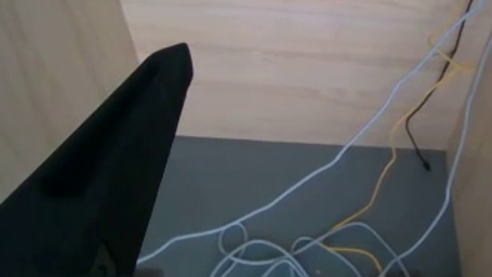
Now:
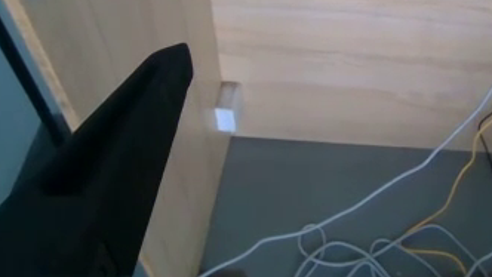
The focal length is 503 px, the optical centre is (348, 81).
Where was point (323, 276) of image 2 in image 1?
[240, 274]
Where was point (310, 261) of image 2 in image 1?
[228, 259]
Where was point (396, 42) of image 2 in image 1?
[310, 38]
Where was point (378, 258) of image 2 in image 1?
[298, 256]
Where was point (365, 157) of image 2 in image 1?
[296, 155]
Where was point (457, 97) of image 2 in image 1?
[380, 93]
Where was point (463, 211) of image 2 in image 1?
[389, 208]
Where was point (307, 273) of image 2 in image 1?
[224, 271]
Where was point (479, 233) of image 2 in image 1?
[404, 231]
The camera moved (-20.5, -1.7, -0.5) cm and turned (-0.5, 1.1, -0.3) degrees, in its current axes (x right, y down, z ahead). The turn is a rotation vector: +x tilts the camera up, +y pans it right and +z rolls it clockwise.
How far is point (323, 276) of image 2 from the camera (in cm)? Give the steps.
In image 1: (240, 274)
Lens distortion: small
With the camera's turn undone = (240, 274) rotated by (0.5, -1.1, 0.3) degrees = (229, 269)
Disparity in x = 229 - 323 = -94 px
Pixels from centre = 229 - 348 = -119 px
Depth = (focal length * move right - pixels from centre * move ahead) / disparity = (503 * (-20.5) - (-119) * (-0.5)) / (-94) = (-10311.5 - 59.5) / (-94) = -10371 / (-94) = 110.3 cm
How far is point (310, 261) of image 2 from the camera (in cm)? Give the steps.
In image 1: (228, 259)
Lens distortion: small
With the camera's turn undone = (228, 259) rotated by (0.5, -1.1, 0.3) degrees = (217, 254)
Disparity in x = 217 - 310 = -93 px
Pixels from centre = 217 - 348 = -131 px
Depth = (focal length * move right - pixels from centre * move ahead) / disparity = (503 * (-20.5) - (-131) * (-0.5)) / (-93) = (-10311.5 - 65.5) / (-93) = -10377 / (-93) = 111.6 cm
